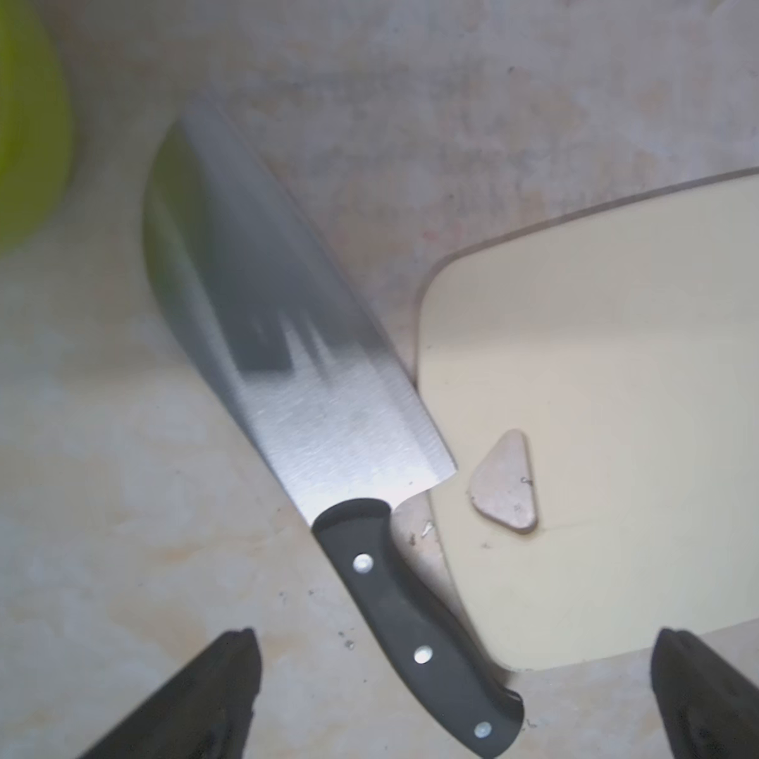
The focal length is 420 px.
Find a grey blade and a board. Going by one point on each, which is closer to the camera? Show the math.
Grey blade: at (279, 336), depth ≈ 15.6 cm
Board: at (751, 351), depth ≈ 18.1 cm
Compare the depths: 15.6 < 18.1
Closer: grey blade
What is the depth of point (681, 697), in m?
0.080
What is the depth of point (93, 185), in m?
0.139
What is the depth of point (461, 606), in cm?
19.3
